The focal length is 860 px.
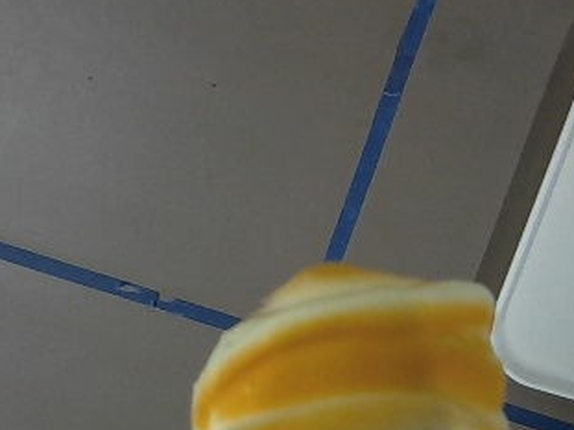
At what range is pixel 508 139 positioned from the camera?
467 millimetres

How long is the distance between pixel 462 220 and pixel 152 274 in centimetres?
17.8

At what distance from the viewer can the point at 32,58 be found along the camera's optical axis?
0.46m

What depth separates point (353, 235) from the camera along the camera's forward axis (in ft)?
1.58

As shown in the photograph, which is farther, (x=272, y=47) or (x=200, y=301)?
(x=200, y=301)

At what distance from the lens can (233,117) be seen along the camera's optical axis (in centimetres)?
46.9

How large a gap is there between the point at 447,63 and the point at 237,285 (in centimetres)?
16.9

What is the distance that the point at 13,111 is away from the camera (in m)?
0.47

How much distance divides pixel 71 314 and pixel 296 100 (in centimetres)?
18.0

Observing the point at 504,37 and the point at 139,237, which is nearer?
the point at 504,37

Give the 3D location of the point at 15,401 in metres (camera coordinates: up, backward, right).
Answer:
(-0.112, -0.512, -0.163)

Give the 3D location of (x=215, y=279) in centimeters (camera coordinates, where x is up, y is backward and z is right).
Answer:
(-3.7, -49.0, -4.1)

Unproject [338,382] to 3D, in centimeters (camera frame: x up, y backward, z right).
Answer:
(-2.7, -13.8, 0.8)

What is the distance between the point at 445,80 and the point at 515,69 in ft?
0.12

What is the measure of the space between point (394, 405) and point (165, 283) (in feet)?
1.20

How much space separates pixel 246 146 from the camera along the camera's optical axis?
472 mm

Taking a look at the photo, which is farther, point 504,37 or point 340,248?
point 340,248

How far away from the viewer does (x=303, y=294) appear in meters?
0.15

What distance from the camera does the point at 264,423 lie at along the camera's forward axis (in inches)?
5.45

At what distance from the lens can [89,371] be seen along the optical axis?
50.6 cm

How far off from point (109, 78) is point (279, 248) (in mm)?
132
